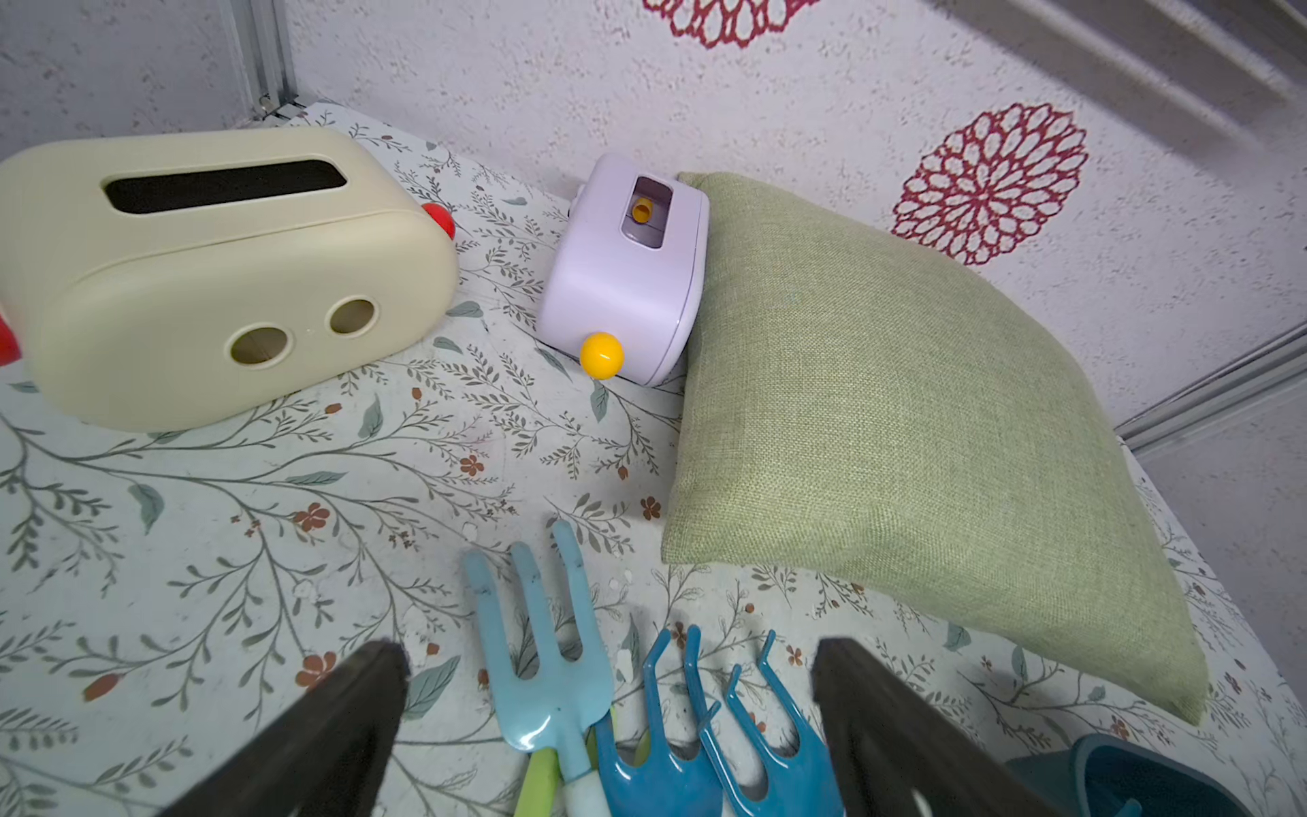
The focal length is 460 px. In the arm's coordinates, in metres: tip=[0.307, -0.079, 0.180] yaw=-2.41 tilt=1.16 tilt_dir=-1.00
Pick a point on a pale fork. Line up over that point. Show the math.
Pale fork: pixel (543, 679)
Where the gripper would land: (507, 732)
Offset right in the picture ≈ 0.015 m
Offset up in the picture ≈ 0.021 m
Picture right, in the arm's axes = (cos(yaw), sin(yaw)) = (cos(-2.41), sin(-2.41)) = (-0.744, -0.668)
Picture up, in the arm's axes = (-sin(yaw), cos(yaw)) = (0.668, -0.744)
Move = offset right · picture right + offset up · picture up = 0.015 · (-0.744, -0.668) + 0.021 · (0.668, -0.744) = (0.003, -0.026) m
Goal = tip + move = (0.307, -0.079) + (0.003, -0.026) = (0.310, -0.105) m
Length of the move = √(0.003² + (-0.026)²) = 0.026 m
Lined up before the move (within 0.02 m)? 0.026 ≥ 0.02, so no
